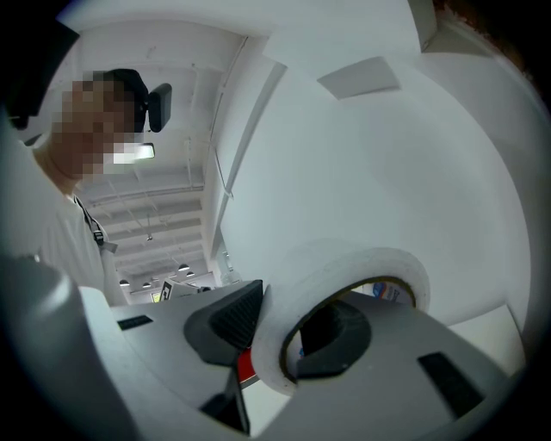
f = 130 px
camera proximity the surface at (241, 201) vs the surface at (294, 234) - The surface at (294, 234).
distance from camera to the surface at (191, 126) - 1.45m.
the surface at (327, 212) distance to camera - 0.55m.
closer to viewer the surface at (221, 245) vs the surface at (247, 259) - The surface at (247, 259).
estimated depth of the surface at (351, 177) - 0.43m.
